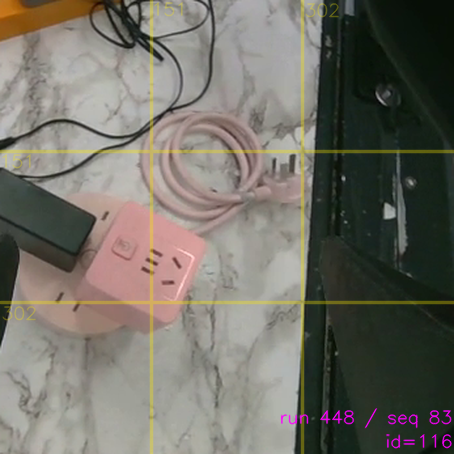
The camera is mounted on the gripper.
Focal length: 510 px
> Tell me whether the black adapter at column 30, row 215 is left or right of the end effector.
Left
